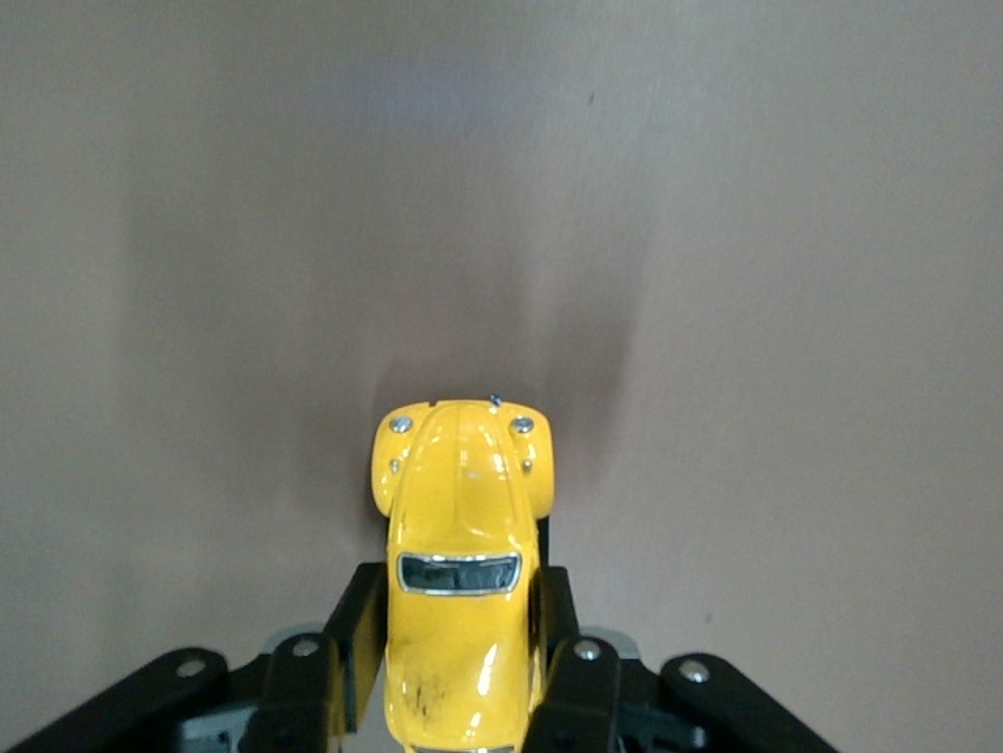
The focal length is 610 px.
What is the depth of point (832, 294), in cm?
16.9
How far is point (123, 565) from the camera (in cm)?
17.2
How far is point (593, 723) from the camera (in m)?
0.090
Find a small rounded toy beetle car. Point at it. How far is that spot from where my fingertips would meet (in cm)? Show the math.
Where the fingertips would meet: pixel (465, 600), depth ≈ 16.4 cm
Small rounded toy beetle car: pixel (459, 590), depth ≈ 14.6 cm
Ahead = object depth - fingertip depth = 14.6 - 16.4 = -1.8 cm
Right of the fingertips ≈ 0.0 cm
Down from the fingertips ≈ -0.9 cm
Straight-line distance = √(ahead² + right² + down²) = √((-1.8)² + 0.0² + (-0.9)²) = 2.0 cm
